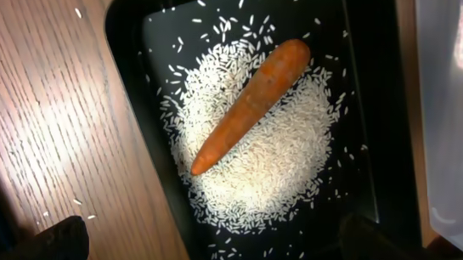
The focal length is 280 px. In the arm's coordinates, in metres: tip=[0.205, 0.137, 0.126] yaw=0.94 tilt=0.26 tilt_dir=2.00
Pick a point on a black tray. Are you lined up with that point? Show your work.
Black tray: at (375, 178)
Where the gripper would land: (189, 136)
Gap right in the picture ≈ 0.170 m
Gap up in the picture ≈ -0.043 m
Picture right, in the arm's axes = (cos(yaw), sin(yaw)) = (cos(0.94), sin(0.94)) = (0.590, 0.808)
Picture up, in the arm's axes = (-sin(yaw), cos(yaw)) = (-0.808, 0.590)
Move = gap right · picture right + gap up · picture up = 0.170 · (0.590, 0.808) + (-0.043) · (-0.808, 0.590) = (0.135, 0.112) m
Target = tip + move = (0.205, 0.137) + (0.135, 0.112) = (0.340, 0.249) m
Distance to move = √(0.135² + 0.112²) = 0.175 m
Lined up (within 0.02 m)? 0.175 ≥ 0.02, so no
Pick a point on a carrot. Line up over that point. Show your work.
Carrot: at (280, 70)
Where the gripper would land: (189, 136)
Gap right in the picture ≈ 0.063 m
Gap up in the picture ≈ 0.052 m
Picture right, in the arm's axes = (cos(yaw), sin(yaw)) = (cos(0.94), sin(0.94)) = (0.590, 0.808)
Picture up, in the arm's axes = (-sin(yaw), cos(yaw)) = (-0.808, 0.590)
Move = gap right · picture right + gap up · picture up = 0.063 · (0.590, 0.808) + 0.052 · (-0.808, 0.590) = (-0.005, 0.082) m
Target = tip + move = (0.205, 0.137) + (-0.005, 0.082) = (0.200, 0.219) m
Distance to move = √((-0.005)² + 0.082²) = 0.082 m
Lined up already (within 0.02 m)? 0.082 ≥ 0.02, so no
